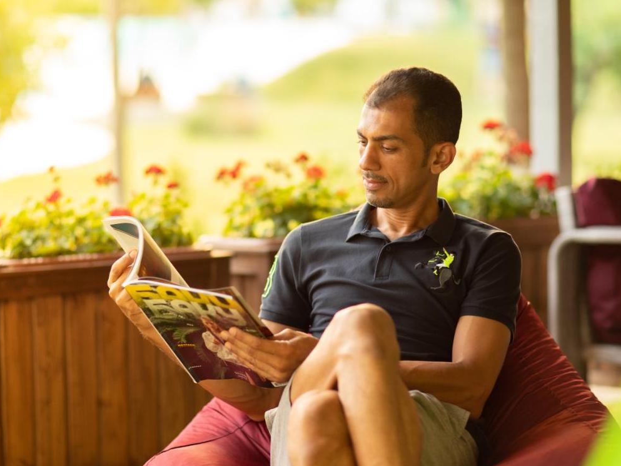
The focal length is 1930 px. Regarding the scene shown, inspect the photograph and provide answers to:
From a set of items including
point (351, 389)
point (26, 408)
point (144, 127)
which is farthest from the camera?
point (144, 127)

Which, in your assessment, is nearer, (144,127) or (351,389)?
(351,389)

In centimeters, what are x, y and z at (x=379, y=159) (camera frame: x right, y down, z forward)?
(15, -16, 429)

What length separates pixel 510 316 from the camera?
4147mm

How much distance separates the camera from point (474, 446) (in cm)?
398

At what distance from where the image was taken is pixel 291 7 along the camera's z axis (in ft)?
111

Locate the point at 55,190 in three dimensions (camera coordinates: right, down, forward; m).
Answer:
(-0.78, -0.13, 5.91)

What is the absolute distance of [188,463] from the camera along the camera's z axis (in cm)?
416

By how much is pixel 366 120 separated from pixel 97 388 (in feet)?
5.77

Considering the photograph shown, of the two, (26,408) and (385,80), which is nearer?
(385,80)

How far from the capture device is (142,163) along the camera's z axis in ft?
105

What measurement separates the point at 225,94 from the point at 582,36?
6.41 meters

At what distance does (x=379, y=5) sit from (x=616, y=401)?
1041 inches

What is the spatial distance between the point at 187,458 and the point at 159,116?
93.5 feet

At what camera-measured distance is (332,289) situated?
440 centimetres

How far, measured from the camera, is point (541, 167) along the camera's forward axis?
967 centimetres

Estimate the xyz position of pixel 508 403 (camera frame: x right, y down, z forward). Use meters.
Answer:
(0.45, 0.39, 4.44)

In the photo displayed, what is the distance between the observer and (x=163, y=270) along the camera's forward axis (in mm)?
3842

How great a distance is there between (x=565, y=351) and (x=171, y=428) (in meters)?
1.72

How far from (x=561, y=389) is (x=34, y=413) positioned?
1731 mm

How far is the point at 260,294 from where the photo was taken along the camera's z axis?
667 centimetres

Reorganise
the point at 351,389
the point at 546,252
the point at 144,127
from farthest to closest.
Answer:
the point at 144,127 → the point at 546,252 → the point at 351,389

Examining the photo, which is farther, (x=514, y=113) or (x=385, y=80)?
(x=514, y=113)
